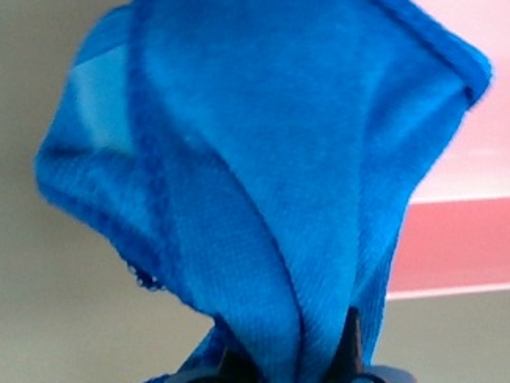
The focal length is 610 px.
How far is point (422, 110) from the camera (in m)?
0.16
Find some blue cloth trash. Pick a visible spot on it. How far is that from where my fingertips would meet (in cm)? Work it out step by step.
Where the fingertips would meet: pixel (298, 339), depth ≈ 16.4 cm
Blue cloth trash: pixel (256, 115), depth ≈ 14.5 cm
Ahead = object depth − fingertip depth = 14.5 − 16.4 = -1.9 cm
Right of the fingertips ≈ -0.9 cm
Down from the fingertips ≈ -6.1 cm
Total distance = √(ahead² + right² + down²) = √((-1.9)² + (-0.9)² + (-6.1)²) = 6.5 cm
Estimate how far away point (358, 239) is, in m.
0.15
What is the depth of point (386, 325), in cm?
51.5
